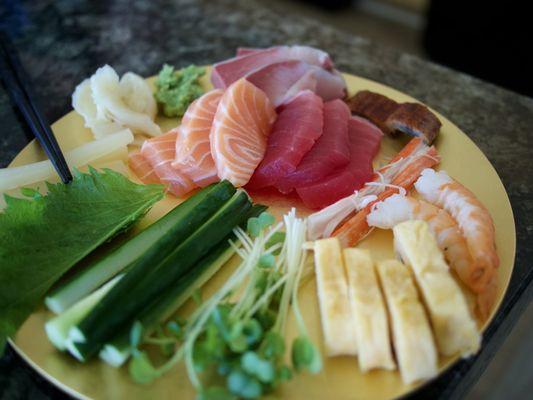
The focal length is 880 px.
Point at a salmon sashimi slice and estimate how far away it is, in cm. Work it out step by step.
Pixel: (241, 131)
Endpoints: (232, 183), (249, 82)
Apparent size = √((249 - 232)² + (183 - 82)²) = 102 px
Physical size ≈ 5.8 cm
Distance from the camera = focal length · physical size / apparent size = 880 · 5.8 / 102 = 50.0 cm
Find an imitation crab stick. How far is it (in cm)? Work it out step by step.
Pixel: (394, 187)
Endpoints: (341, 243), (431, 146)
Apparent size = √((431 - 341)² + (243 - 146)²) = 132 px
Physical size ≈ 7.4 cm
Distance from the camera = focal length · physical size / apparent size = 880 · 7.4 / 132 = 49.3 cm
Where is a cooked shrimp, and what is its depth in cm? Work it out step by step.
Pixel: (468, 226)
Endpoints: (430, 168), (493, 301)
Apparent size = √((493 - 430)² + (301 - 168)²) = 147 px
Physical size ≈ 7.6 cm
Distance from the camera = focal length · physical size / apparent size = 880 · 7.6 / 147 = 45.5 cm
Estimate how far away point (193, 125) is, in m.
0.506
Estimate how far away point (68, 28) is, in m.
0.715
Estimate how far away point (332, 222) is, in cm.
47.1
